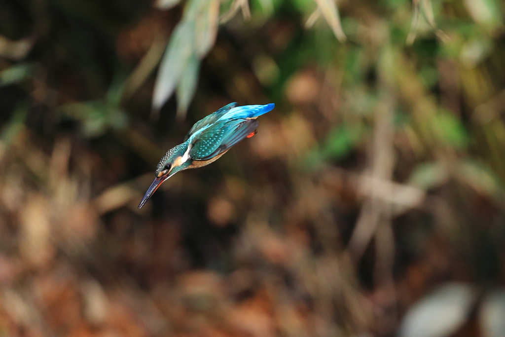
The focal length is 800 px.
Q: what is distance of the diving bird to the camera
A: 26.9 inches
Q: How far does the camera sit from the point at (172, 159)?
A: 27.1 inches
Q: Taking depth into account, what's the distance between the diving bird @ (208, 141) and the point at (172, 159)?
A: 1.4 inches
